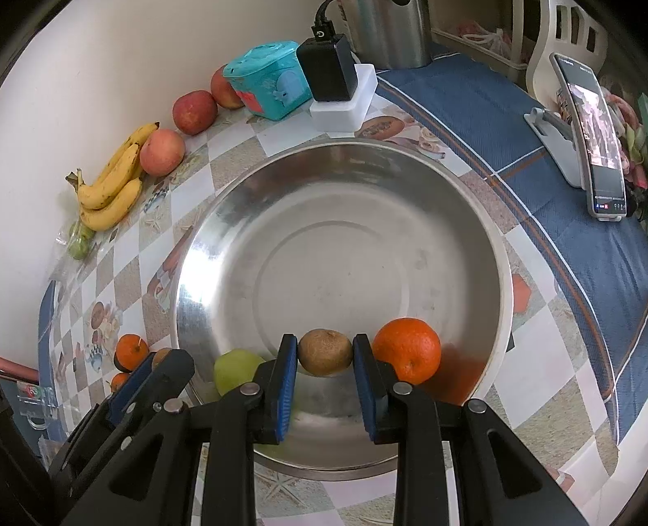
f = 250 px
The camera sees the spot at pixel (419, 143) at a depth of twenty centimetres.
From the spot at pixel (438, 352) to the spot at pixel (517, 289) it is eight centimetres.
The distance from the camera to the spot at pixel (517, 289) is fourteen centimetres.
